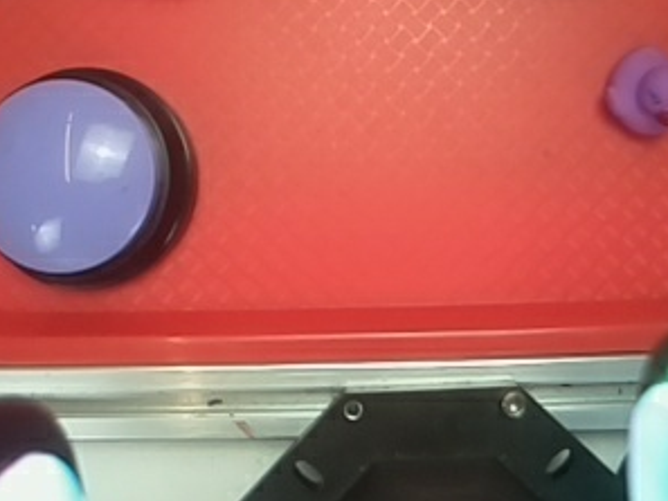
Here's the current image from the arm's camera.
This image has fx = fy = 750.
the point at (21, 293) depth (from camera) - 30 cm
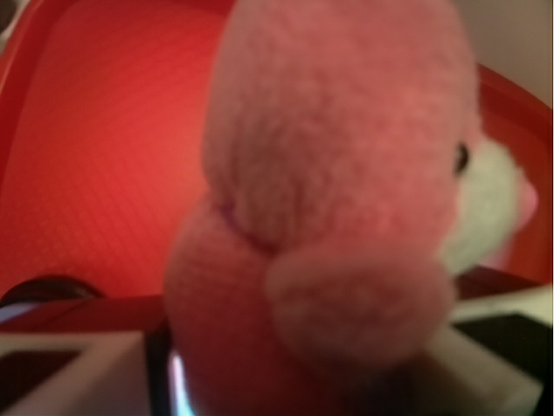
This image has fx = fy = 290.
the point at (158, 112) depth (from camera) - 16 cm
